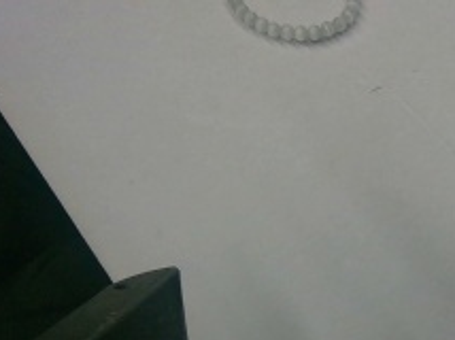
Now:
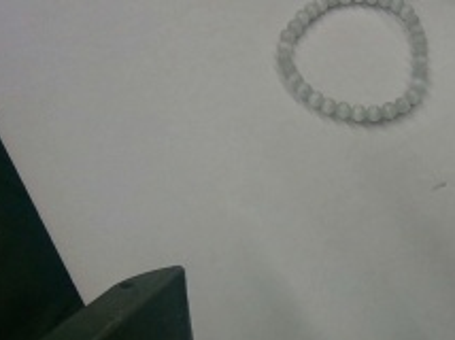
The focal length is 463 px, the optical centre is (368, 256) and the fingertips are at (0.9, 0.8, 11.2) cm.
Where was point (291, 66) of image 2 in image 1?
[238, 0]
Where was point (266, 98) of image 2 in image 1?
[217, 28]
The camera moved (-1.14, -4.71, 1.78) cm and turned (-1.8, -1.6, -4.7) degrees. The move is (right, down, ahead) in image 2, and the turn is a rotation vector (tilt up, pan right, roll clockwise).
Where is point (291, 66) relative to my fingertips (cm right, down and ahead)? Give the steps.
In image 1: (238, 0)
Lens distortion: small
Without the rotation = (238, 0) rotated by (1.8, 1.6, 4.7) degrees = (272, -27)
Parallax in y = -27 - 66 = -93 px
Pixels from centre = -27 - 256 = -283 px
Depth = (focal length * move down - pixels from centre * move ahead) / parallax = (463 * (-4.71) - (-283) * 1.78) / (-93) = (-2180.73 - (-503.74)) / (-93) = -1676.99 / (-93) = 18.0 cm
Right of the camera = (x - centre x) * depth / focal length = (291 - 368) * 18.0 / 463 = -3.0 cm
Down from the camera = (y - centre y) * depth / focal length = (66 - 256) * 18.0 / 463 = -7.4 cm
Offset = (right, down, depth) - fingertips = (-3.0, -7.4, 18.0) - (0.9, 0.8, 11.2) = (-3.9, -8.2, 6.8) cm
Is that point where the fingertips would close? no
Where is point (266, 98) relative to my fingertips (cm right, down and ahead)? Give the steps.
In image 1: (217, 28)
Lens distortion: small
Without the rotation = (217, 28) rotated by (1.8, 1.6, 4.7) degrees = (249, 0)
Parallax in y = 0 - 98 = -98 px
Pixels from centre = 0 - 256 = -256 px
Depth = (focal length * move down - pixels from centre * move ahead) / parallax = (463 * (-4.71) - (-256) * 1.78) / (-98) = (-2180.73 - (-455.68)) / (-98) = -1725.05 / (-98) = 17.6 cm
Right of the camera = (x - centre x) * depth / focal length = (266 - 368) * 17.6 / 463 = -3.9 cm
Down from the camera = (y - centre y) * depth / focal length = (98 - 256) * 17.6 / 463 = -6.0 cm
Offset = (right, down, depth) - fingertips = (-3.9, -6.0, 17.6) - (0.9, 0.8, 11.2) = (-4.8, -6.8, 6.4) cm
Is that point where the fingertips would close? no
